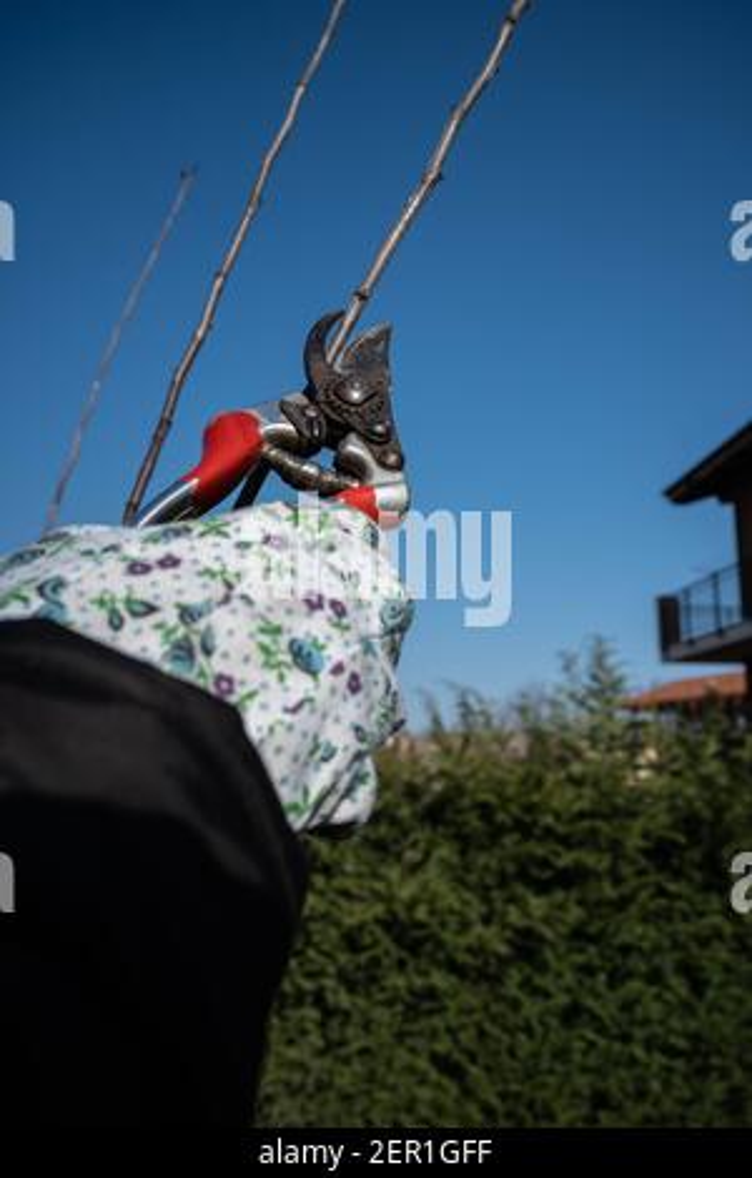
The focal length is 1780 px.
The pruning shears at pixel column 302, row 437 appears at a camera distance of 0.885 metres.
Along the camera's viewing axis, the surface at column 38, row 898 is 0.641 metres out.
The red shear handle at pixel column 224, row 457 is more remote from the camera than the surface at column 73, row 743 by 0.213 metres.
